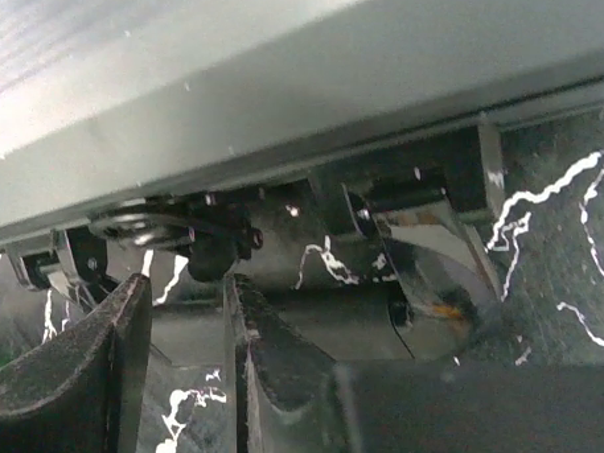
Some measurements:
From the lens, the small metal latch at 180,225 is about 138 millimeters away.
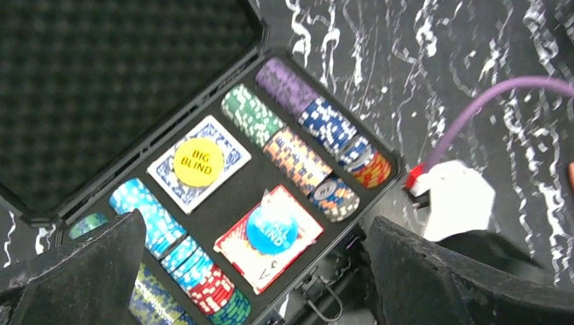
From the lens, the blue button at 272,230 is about 361 millimeters away.
